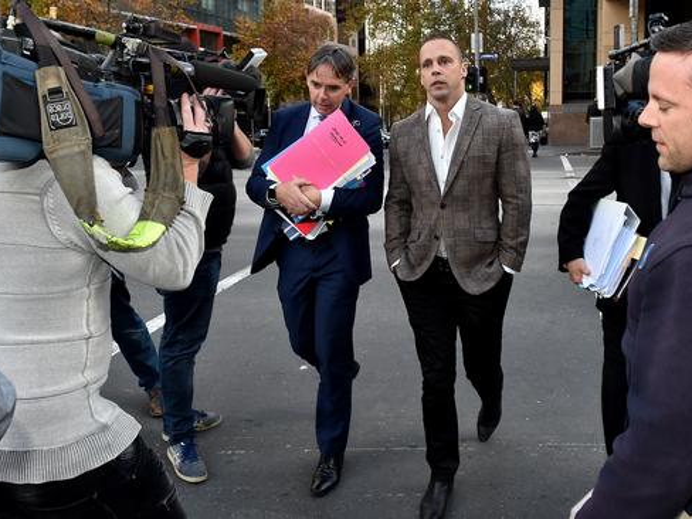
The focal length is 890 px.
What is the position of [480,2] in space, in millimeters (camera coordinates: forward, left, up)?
(50644, -7615, 14627)

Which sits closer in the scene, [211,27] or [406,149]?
[406,149]

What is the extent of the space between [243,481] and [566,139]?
121 ft

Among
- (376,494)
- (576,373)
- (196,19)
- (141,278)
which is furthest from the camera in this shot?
(196,19)

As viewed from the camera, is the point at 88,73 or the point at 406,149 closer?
the point at 88,73

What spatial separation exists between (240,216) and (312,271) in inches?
399

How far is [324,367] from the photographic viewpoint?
4144mm

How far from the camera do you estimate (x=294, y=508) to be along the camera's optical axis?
154 inches

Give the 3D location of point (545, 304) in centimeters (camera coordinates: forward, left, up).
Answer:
(763, -170, -38)

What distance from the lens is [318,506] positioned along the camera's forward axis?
3.93m

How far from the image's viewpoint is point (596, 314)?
7.16m

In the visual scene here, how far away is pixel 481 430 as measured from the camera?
4.58 metres

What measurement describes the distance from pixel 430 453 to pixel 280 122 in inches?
67.6

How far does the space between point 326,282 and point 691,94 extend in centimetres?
258

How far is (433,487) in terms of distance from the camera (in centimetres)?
386

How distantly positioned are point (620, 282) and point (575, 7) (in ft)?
140

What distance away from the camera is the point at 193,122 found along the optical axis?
2.47 metres

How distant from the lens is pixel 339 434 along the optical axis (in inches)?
163

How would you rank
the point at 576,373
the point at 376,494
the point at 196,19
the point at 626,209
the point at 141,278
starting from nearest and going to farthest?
the point at 141,278 < the point at 626,209 < the point at 376,494 < the point at 576,373 < the point at 196,19

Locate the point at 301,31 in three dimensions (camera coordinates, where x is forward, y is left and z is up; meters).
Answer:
(53.48, 2.69, 13.68)

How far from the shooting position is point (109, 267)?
7.65 ft

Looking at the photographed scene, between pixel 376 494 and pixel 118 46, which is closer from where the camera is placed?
pixel 118 46

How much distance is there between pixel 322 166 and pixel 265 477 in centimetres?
150
